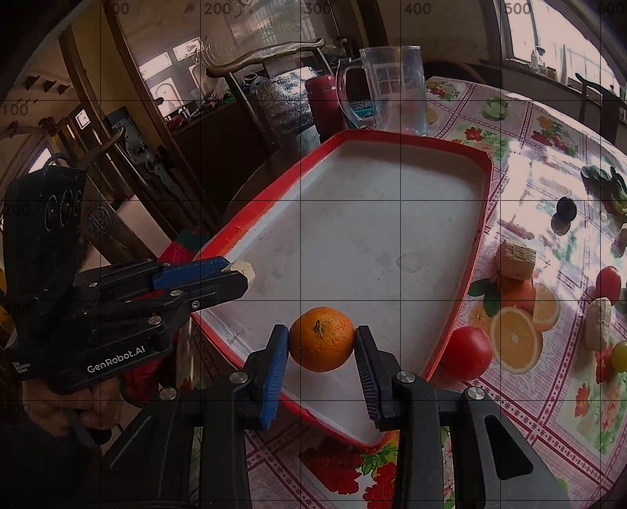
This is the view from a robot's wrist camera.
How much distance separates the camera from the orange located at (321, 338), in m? 0.109m
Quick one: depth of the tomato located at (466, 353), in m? 0.105m
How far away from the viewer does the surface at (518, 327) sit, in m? 0.121m
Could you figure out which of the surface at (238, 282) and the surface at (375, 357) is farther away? the surface at (238, 282)
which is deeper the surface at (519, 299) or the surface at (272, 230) the surface at (272, 230)
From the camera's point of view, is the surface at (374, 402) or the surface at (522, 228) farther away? the surface at (522, 228)
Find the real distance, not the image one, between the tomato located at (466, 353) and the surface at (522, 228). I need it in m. 0.155m
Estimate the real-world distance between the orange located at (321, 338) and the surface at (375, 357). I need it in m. 0.029m
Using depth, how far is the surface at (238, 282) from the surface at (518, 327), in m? 0.195m
